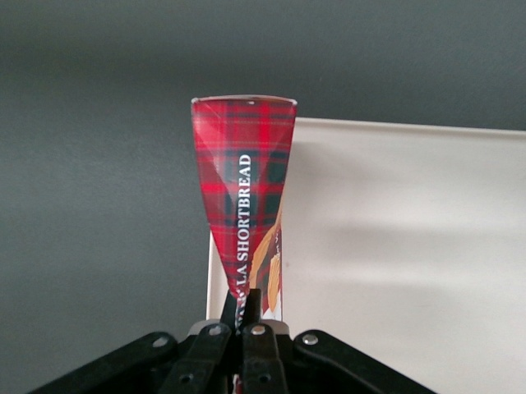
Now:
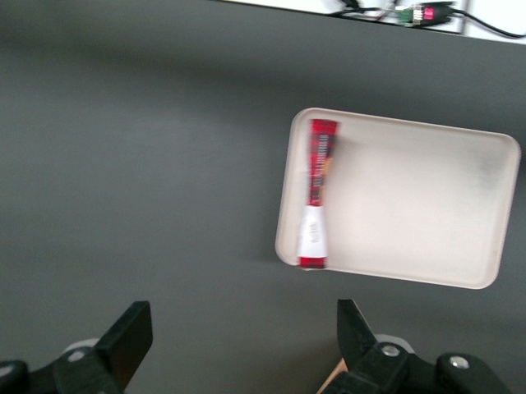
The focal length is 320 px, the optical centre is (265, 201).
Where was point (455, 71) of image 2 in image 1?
[513, 21]
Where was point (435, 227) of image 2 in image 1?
[499, 319]
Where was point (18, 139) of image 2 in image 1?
out of view
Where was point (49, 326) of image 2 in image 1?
out of view
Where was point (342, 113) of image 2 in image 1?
[305, 120]
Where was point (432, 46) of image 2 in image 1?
out of view
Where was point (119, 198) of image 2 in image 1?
out of view
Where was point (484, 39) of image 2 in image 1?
out of view
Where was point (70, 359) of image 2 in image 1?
on the gripper
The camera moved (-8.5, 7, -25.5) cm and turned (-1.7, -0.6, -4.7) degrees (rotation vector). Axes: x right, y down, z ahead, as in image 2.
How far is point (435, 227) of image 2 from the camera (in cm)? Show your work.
Match in image 1: (499, 319)
Lens distortion: small
Without the rotation = (499, 319) rotated by (1.7, 0.6, 4.7) degrees = (491, 328)
Disparity in y = 328 − 227 = 101 px
Pixels from centre = 328 − 201 = 127 px
Depth = (focal length × move down − pixels from centre × move ahead) ÷ disparity = (320 × 7 − 127 × (-25.5)) ÷ 101 = (2240 − (-3238.5)) ÷ 101 = 5478.5 ÷ 101 = 54.2 cm
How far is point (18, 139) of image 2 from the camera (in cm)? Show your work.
Match in image 1: out of view, so can't triangulate
Depth ≈ 54.6 cm
